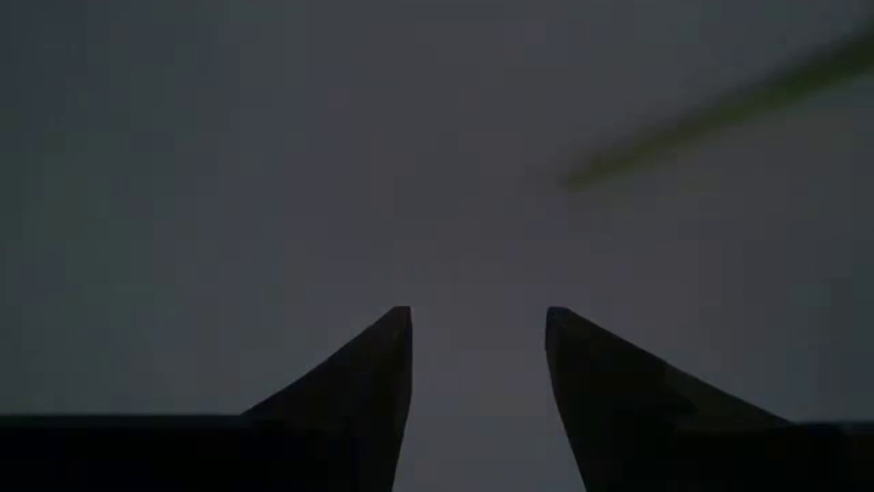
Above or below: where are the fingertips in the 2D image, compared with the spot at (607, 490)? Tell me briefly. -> The fingertips appear above the spot at (607, 490) in the 2D image.
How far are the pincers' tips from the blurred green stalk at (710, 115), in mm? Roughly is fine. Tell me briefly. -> About 140 mm from the blurred green stalk at (710, 115).
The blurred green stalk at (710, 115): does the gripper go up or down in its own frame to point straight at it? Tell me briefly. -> You'd move up.
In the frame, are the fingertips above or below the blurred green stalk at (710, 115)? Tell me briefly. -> The fingertips appear below the blurred green stalk at (710, 115) in the frame.
